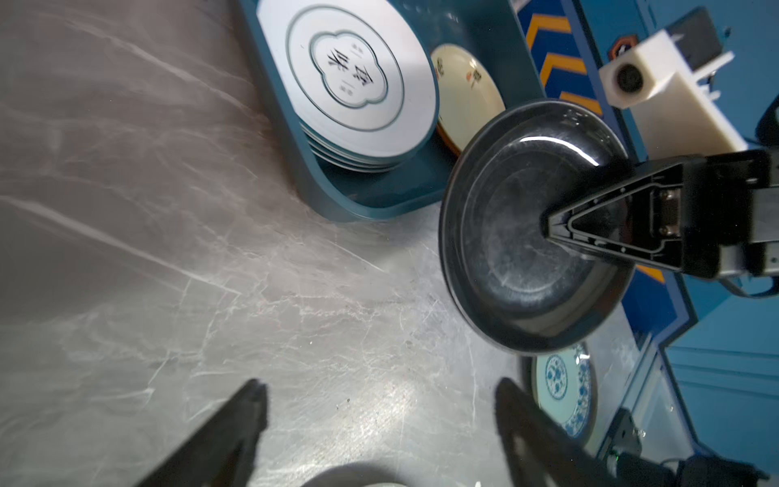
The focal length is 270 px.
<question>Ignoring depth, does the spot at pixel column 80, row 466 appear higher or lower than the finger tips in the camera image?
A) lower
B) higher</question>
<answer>A) lower</answer>
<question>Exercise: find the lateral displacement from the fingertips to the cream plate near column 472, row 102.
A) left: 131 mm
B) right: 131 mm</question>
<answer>B) right: 131 mm</answer>
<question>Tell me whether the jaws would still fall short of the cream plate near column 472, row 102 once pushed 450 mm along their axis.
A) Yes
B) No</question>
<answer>B) No</answer>
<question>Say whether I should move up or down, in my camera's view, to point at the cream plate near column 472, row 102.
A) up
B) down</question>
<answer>A) up</answer>
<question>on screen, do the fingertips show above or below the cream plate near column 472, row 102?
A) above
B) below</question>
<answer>B) below</answer>
